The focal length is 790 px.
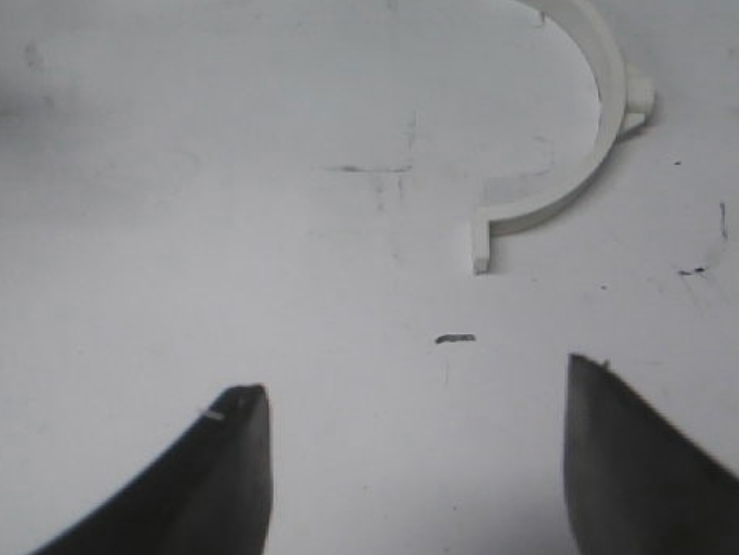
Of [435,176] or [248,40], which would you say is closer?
[435,176]

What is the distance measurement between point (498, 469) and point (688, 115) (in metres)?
0.168

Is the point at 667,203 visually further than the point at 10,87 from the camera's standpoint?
No

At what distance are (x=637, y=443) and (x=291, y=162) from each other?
0.845 feet

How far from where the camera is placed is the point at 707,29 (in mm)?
337

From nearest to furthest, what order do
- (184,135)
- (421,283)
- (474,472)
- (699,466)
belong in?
(699,466), (474,472), (421,283), (184,135)

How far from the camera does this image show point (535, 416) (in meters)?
0.298

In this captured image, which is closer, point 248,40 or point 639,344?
point 639,344

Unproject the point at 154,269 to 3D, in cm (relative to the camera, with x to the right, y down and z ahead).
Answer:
(-8.6, -0.3, 32.1)

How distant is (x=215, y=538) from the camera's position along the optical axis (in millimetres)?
91

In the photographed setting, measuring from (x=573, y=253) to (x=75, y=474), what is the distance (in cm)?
20.6

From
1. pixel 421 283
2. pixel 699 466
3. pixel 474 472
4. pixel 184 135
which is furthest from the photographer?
pixel 184 135

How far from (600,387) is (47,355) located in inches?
10.19

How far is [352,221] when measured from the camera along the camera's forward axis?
0.323 meters

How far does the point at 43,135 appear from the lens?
33.9 centimetres

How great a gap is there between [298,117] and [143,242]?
8.2 centimetres

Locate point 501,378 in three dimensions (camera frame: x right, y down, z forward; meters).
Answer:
(0.051, 0.038, 0.303)

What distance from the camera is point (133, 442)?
304 millimetres

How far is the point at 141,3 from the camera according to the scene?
0.354m

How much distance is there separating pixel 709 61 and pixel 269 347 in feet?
0.733

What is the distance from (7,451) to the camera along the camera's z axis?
0.305 meters

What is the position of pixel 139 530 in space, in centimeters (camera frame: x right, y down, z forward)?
(-2.2, 2.4, 8.0)

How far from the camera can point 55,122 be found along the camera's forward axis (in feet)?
1.116
